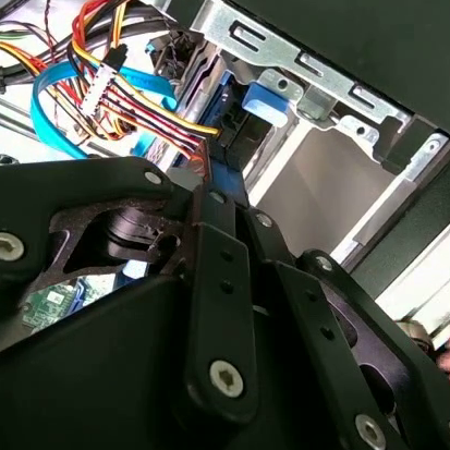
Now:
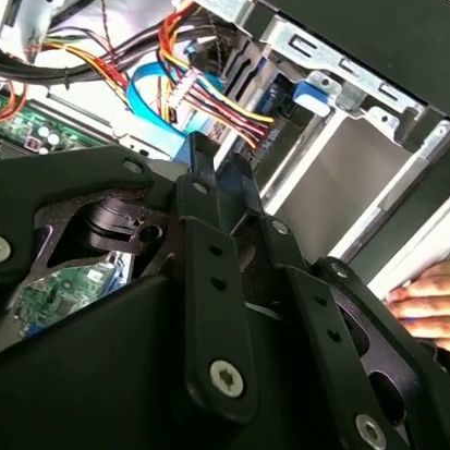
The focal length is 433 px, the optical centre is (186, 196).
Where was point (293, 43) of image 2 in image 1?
[234, 32]
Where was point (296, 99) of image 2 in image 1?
[247, 106]
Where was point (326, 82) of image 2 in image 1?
[283, 83]
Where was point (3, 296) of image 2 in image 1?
on the gripper
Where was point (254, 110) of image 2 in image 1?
[197, 120]
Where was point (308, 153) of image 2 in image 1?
[267, 172]
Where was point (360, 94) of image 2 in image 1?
[329, 99]
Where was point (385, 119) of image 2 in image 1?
[361, 131]
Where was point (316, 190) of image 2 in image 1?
[294, 209]
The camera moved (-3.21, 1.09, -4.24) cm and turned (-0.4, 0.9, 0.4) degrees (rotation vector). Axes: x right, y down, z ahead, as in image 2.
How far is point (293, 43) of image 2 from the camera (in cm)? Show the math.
In image 1: (234, 32)
Lens distortion: small
Corrected for the turn = (234, 32) rotated by (0.4, -0.9, -0.4) degrees = (226, 28)
Shift in x = 226 - 293 = -67 px
Pixels from centre = 226 - 186 = 40 px
Depth = (focal length · move right - pixels from centre · move ahead) / shift = (433 · (-3.21) - 40 · (-4.24)) / (-67) = (-1389.93 - (-169.6)) / (-67) = -1220.33 / (-67) = 18.2 cm
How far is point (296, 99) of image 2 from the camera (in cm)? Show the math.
In image 1: (247, 106)
Lens distortion: small
Corrected for the turn = (247, 106) rotated by (0.4, -0.9, -0.4) degrees = (240, 103)
Shift in x = 240 - 296 = -56 px
Pixels from centre = 240 - 186 = 54 px
Depth = (focal length · move right - pixels from centre · move ahead) / shift = (433 · (-3.21) - 54 · (-4.24)) / (-56) = (-1389.93 - (-228.96)) / (-56) = -1160.97 / (-56) = 20.7 cm
